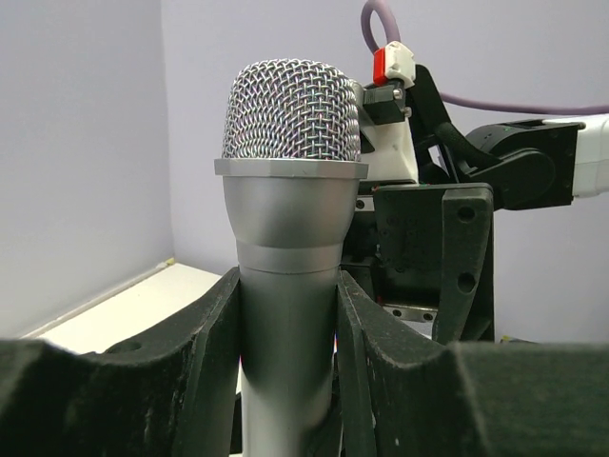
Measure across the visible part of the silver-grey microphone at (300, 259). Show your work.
True size: about 12.5 cm
Opposite edges: (280, 60), (317, 427)
Apparent size = sqrt((317 - 280)^2 + (427 - 60)^2) = 369 px
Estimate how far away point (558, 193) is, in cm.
25.4
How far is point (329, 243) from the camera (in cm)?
12.0
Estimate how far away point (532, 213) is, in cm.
61.0
